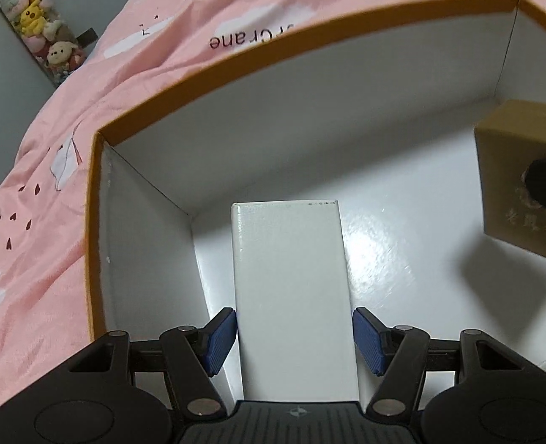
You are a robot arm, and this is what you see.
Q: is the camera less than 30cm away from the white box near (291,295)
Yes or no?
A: Yes.
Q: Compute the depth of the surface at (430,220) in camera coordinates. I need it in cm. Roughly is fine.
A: 19
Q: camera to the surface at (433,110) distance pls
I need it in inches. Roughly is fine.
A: 9
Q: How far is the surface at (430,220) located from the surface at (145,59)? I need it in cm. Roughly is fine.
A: 38
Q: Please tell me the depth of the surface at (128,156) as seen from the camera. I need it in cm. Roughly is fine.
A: 17
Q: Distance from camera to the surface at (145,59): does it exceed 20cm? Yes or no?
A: Yes.
